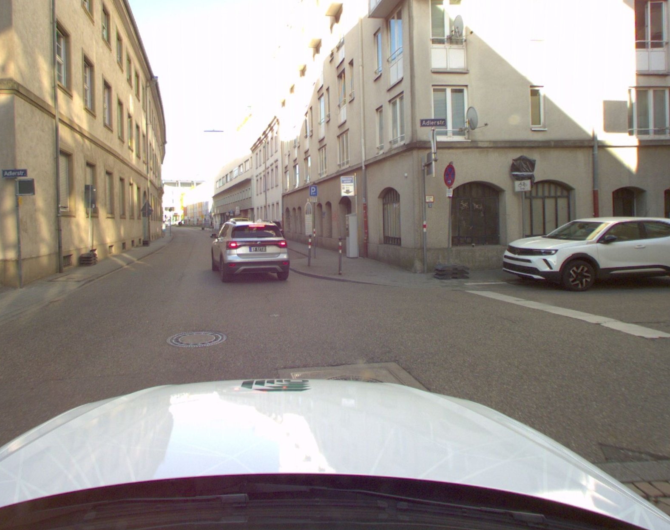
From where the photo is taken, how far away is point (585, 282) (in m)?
9.86

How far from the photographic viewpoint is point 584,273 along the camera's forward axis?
32.4ft

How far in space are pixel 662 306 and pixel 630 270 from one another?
8.46 feet

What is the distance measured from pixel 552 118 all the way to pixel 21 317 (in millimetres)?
14355

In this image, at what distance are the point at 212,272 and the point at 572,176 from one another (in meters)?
11.0

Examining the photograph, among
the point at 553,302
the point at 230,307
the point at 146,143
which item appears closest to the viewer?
the point at 230,307

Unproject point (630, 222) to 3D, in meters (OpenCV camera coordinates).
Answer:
(6.46, -1.00, 10.38)

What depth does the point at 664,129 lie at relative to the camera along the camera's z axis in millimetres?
13997

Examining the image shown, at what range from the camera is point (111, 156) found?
1831 centimetres

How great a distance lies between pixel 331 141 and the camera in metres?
19.3

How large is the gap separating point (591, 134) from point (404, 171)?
5.55 m

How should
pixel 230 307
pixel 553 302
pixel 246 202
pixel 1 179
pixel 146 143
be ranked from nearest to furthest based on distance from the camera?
1. pixel 230 307
2. pixel 553 302
3. pixel 1 179
4. pixel 146 143
5. pixel 246 202

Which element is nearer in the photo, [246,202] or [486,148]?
[486,148]

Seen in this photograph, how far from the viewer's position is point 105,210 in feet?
56.6

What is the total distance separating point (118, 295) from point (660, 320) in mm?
9242

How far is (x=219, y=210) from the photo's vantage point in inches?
2821

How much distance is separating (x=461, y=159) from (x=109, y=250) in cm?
1533

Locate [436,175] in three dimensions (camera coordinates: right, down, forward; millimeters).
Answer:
(2772, -2574, 12212)

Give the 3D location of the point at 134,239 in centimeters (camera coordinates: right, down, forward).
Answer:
(-1274, -152, 2430)

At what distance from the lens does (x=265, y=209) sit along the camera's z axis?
1628 inches

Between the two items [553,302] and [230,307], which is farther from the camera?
[553,302]

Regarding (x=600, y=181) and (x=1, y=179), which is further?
(x=600, y=181)

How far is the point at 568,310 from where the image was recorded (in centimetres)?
715
